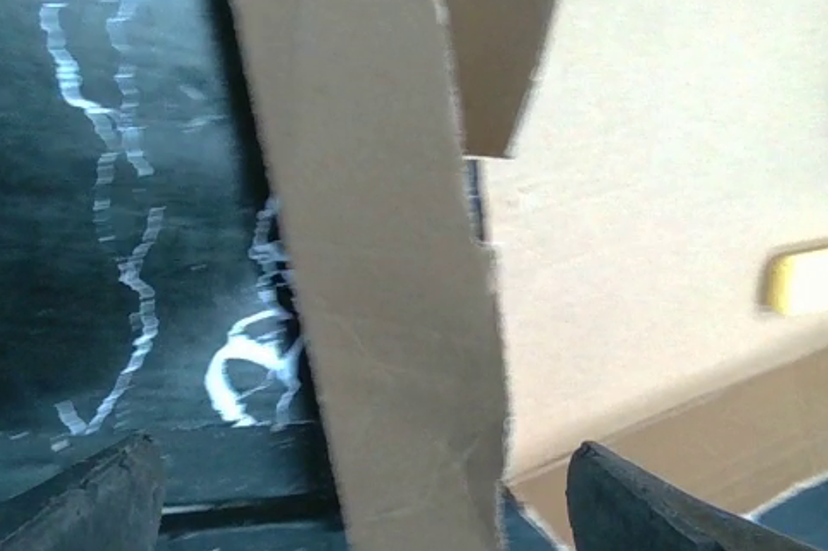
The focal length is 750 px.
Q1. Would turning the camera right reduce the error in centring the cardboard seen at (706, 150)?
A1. yes

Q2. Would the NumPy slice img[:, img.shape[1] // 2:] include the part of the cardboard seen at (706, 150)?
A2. yes

